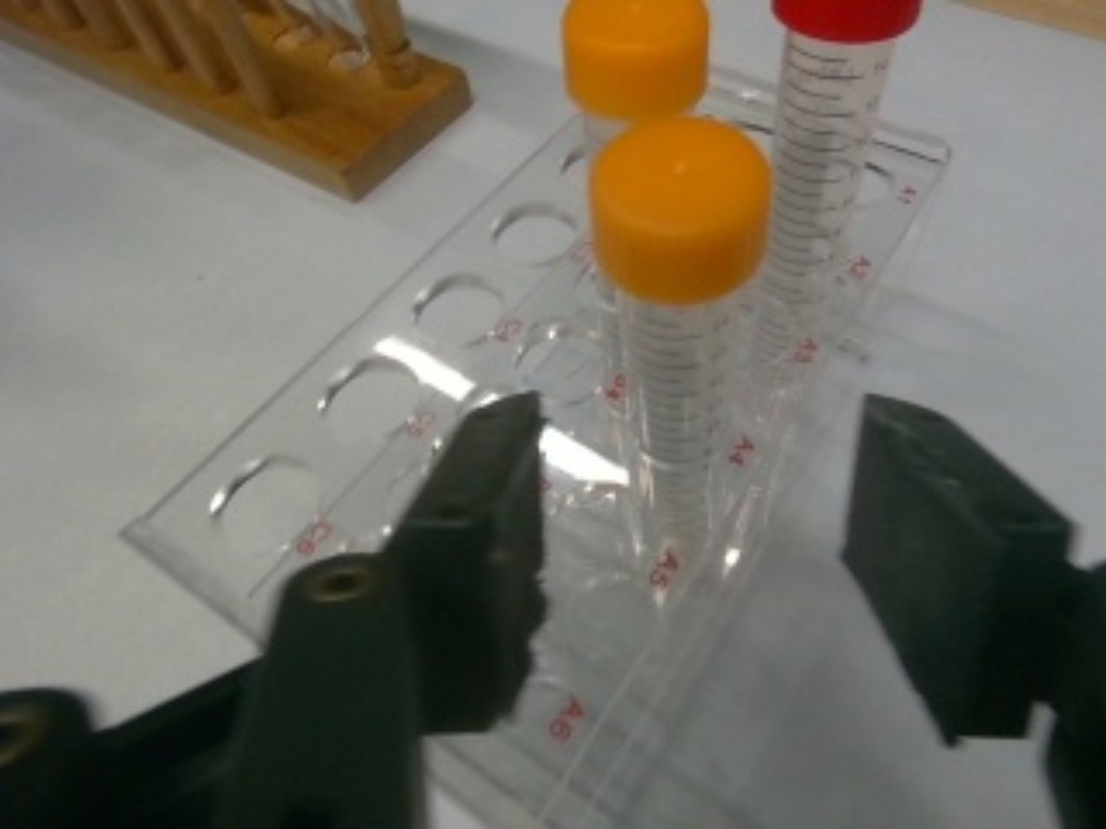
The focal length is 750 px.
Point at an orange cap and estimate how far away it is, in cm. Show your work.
Pixel: (679, 177)
Edges: (679, 119), (679, 302)
Apparent size = 302 − 119 = 183 px
Real size ≈ 2.1 cm
Depth = focal length × real size ÷ apparent size = 750 × 2.1 ÷ 183 = 8.6 cm
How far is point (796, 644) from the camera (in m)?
0.173
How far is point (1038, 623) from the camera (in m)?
0.072
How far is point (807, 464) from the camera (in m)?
0.199
